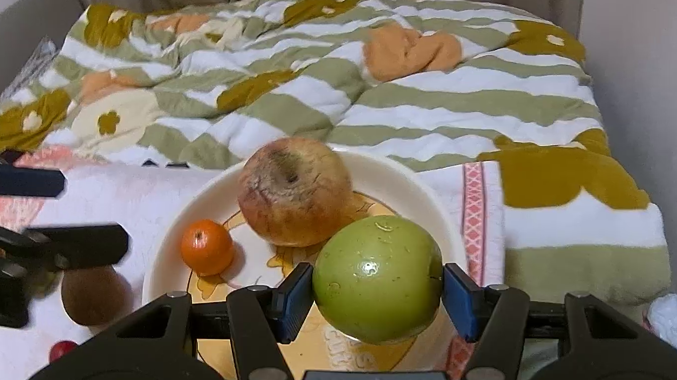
Query: Which one is less deep in the scene, the bowl or the large smooth green apple? Format: JSON
Result: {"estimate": "large smooth green apple"}
Query: Give your best guess for how wide the large smooth green apple is. Report lengths in centimetres. Format: JSON
Result: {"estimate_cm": 4.5}
Query: Compute the norm of the vector from the large smooth green apple at <376, 279> to the bowl at <388, 187>. Report lengths in centimetres. Format: JSON
Result: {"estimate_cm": 14.7}
